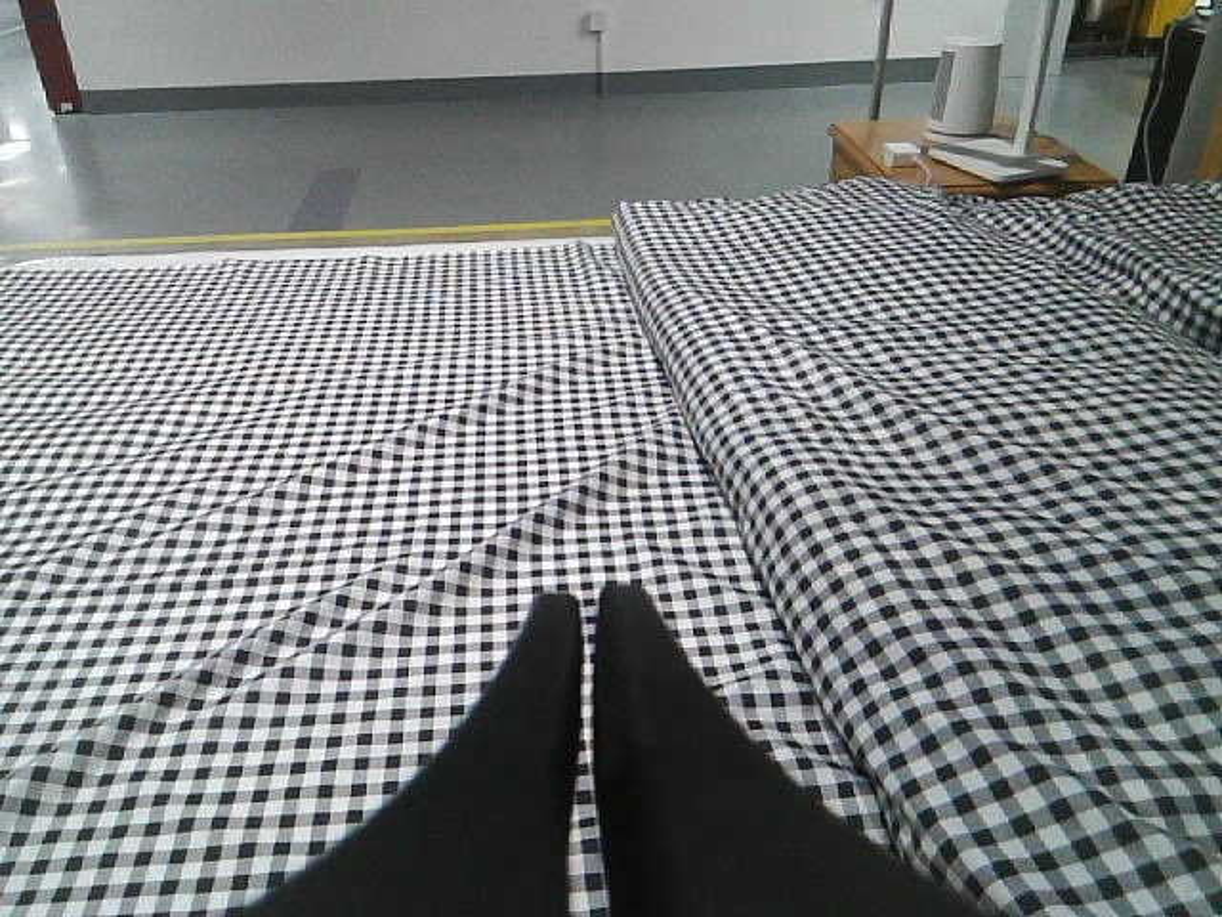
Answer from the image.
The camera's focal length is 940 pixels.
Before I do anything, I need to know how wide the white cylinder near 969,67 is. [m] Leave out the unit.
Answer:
0.12
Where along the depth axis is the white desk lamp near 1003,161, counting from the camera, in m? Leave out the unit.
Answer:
1.77
